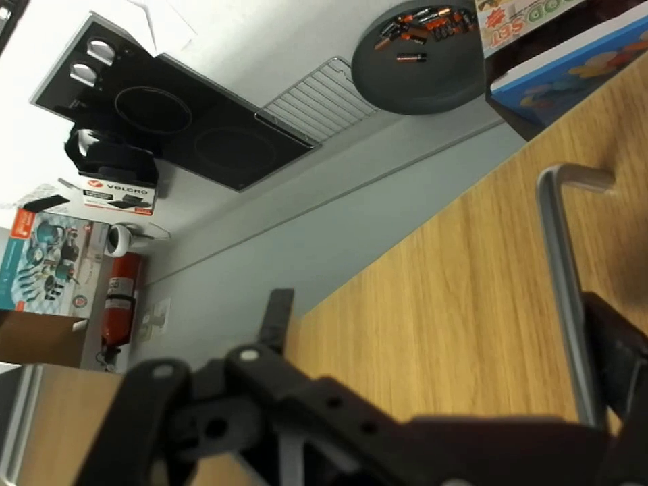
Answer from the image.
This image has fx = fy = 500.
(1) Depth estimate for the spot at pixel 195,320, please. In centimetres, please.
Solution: 140.6
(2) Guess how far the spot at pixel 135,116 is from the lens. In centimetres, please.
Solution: 101.0
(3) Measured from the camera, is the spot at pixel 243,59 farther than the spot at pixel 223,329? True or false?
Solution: false
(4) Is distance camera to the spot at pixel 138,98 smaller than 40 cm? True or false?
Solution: false
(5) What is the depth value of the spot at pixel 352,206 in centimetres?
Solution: 106.5
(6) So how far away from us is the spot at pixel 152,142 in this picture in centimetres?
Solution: 109.8
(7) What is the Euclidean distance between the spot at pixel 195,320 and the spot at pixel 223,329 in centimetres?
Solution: 14.5
